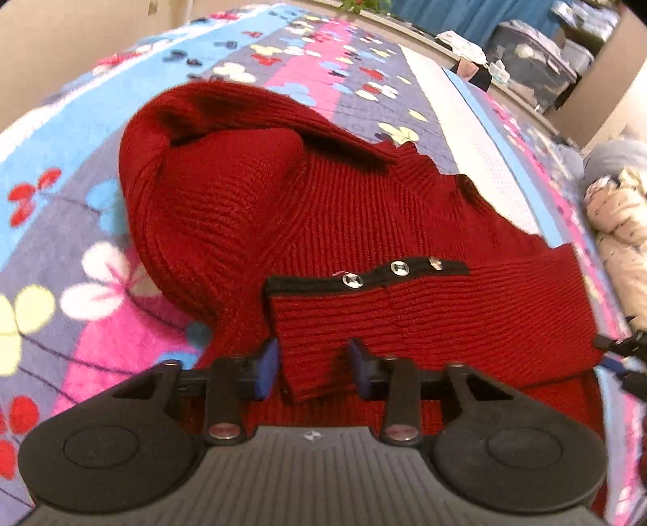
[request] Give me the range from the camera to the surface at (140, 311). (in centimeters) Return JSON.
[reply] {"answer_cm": 15.3}
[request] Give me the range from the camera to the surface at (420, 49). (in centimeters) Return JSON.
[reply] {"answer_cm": 134.6}
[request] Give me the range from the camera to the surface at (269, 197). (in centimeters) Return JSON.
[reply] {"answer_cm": 17.9}
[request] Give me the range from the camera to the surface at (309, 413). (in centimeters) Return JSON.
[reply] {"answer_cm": 13.5}
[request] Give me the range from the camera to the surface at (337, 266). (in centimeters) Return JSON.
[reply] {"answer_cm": 18.3}
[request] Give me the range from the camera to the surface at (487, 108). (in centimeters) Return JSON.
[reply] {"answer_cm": 86.0}
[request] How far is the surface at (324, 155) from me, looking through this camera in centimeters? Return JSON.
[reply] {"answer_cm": 25.2}
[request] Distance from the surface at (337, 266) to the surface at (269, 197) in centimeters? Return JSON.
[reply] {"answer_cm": 5.9}
